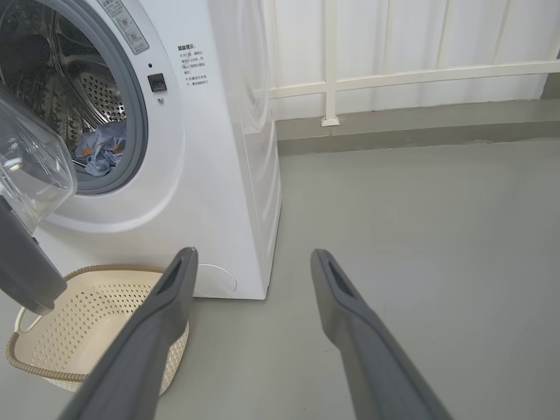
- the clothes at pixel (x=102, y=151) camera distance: 496 millimeters
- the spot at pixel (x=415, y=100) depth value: 1256 millimeters
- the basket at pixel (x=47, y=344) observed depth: 480 millimeters
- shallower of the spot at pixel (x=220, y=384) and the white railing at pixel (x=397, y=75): The spot at pixel (x=220, y=384)
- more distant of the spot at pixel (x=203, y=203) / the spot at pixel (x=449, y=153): The spot at pixel (x=449, y=153)
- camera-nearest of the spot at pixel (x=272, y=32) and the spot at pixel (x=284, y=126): The spot at pixel (x=272, y=32)
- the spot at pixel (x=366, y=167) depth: 1054 millimeters
